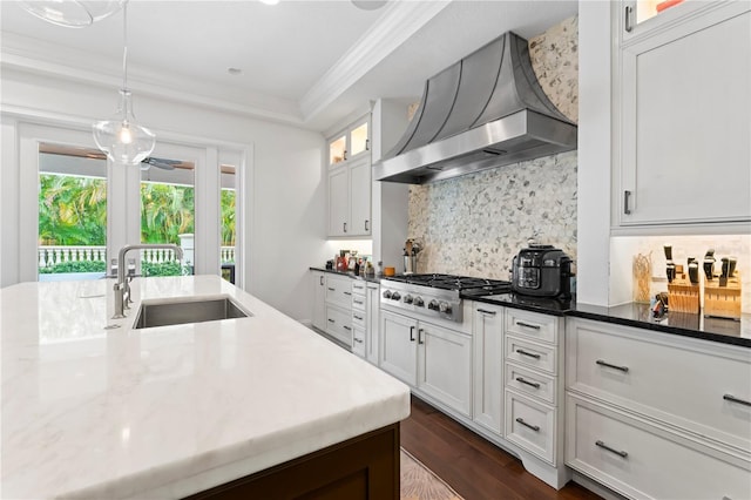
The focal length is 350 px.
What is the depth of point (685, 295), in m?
1.685
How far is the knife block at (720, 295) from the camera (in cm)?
158.1
